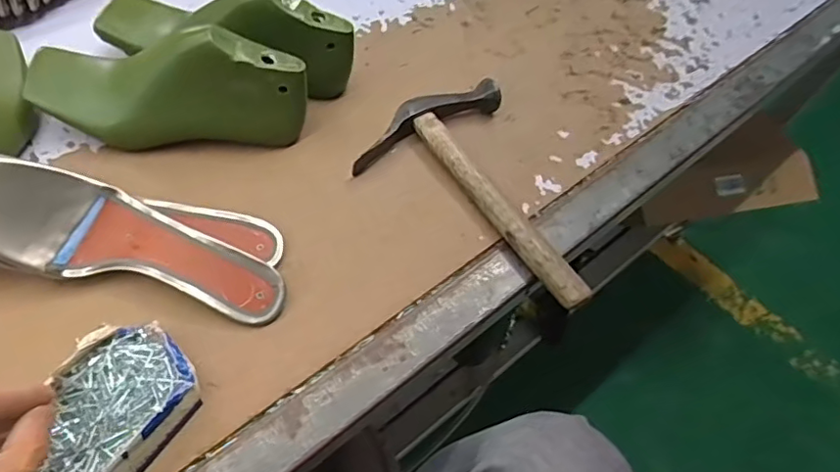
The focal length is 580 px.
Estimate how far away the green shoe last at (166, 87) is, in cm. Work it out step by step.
Endpoints: (23, 92), (306, 83)
Physical size ≈ 24.1 cm
Apparent size = √((306 − 23)² + (92 − 83)²) = 283 px
Depth = focal length × physical size / apparent size = 580 × 24.1 / 283 = 49.4 cm
